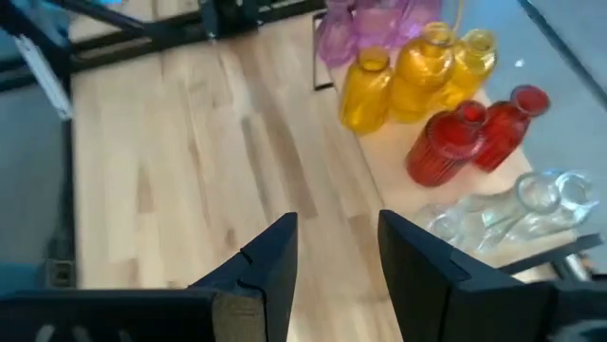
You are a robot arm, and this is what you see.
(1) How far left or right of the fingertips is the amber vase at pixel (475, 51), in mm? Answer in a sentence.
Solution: The side offset from the fingertips to the amber vase at pixel (475, 51) works out to 177 mm to the right.
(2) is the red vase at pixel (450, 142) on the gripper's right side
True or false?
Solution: true
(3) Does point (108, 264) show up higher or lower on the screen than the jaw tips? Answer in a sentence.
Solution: Point (108, 264) is lower in the camera image.
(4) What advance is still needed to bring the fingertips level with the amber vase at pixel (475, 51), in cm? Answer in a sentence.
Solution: Looking down the gripper's axis, the fingertips are behind the amber vase at pixel (475, 51) by 27.7 cm.
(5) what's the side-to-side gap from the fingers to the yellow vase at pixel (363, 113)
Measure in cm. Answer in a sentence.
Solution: Relative to the jaws, the side-to-side position of the yellow vase at pixel (363, 113) is 5.4 cm to the right.
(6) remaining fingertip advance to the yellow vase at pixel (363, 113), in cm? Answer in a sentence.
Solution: Ignoring sideways offset, the yellow vase at pixel (363, 113) is ahead of the fingertips along the approach axis by 27.5 cm.
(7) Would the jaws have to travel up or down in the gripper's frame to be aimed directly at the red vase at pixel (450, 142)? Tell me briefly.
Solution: Shift down.
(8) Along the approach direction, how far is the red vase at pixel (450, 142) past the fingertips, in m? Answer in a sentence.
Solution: The fingertips would come level with the red vase at pixel (450, 142) after a forward move of 0.199 m.
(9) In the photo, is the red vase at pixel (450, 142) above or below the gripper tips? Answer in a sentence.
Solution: The red vase at pixel (450, 142) appears above the gripper tips in the photo.
